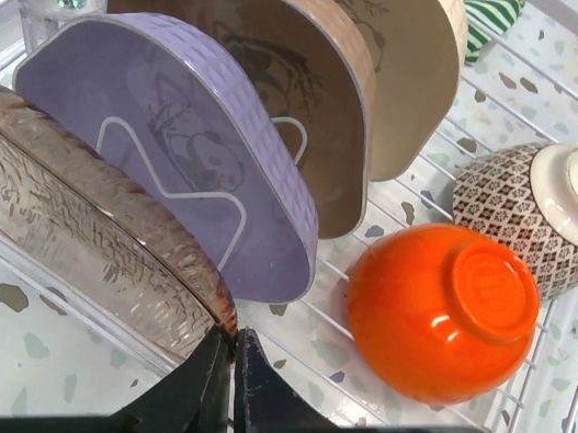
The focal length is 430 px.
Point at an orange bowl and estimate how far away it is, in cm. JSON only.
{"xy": [444, 300], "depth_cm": 21.5}
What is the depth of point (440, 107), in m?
0.19
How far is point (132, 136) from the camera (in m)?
0.20
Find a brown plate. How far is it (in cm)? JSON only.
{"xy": [23, 172], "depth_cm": 14.1}
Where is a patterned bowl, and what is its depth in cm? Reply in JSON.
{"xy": [532, 196], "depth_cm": 26.0}
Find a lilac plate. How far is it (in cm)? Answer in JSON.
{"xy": [252, 208], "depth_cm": 19.5}
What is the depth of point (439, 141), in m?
0.35
